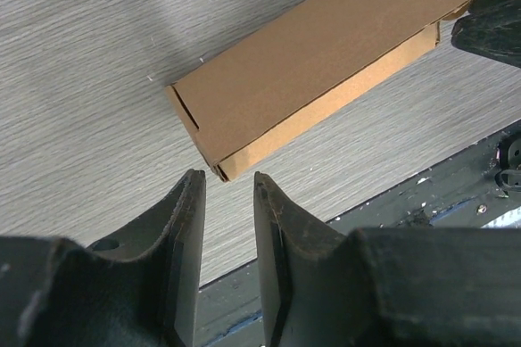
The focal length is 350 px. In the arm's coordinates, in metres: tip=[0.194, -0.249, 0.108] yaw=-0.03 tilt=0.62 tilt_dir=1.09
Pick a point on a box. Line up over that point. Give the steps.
Box: pixel (321, 54)
Spot straight below the gripper: (228, 179)
Offset right in the picture: about 0.050 m
Offset up in the picture: about 0.050 m
Picture right, in the arm's axes = (cos(yaw), sin(yaw)) = (cos(-0.03), sin(-0.03)) = (1.000, -0.030)
Picture up, in the arm's axes = (-sin(yaw), cos(yaw)) = (0.030, 1.000)
Move = offset right * picture right + offset up * picture up = 0.050 * (1.000, -0.030) + 0.050 * (0.030, 1.000) = (0.052, 0.049) m
Goal = tip + move = (0.194, -0.249) + (0.052, 0.049) = (0.246, -0.200) m
Length of the move = sqrt(0.052^2 + 0.049^2) = 0.071 m
Already lined up (within 0.02 m)? 0.071 >= 0.02, so no
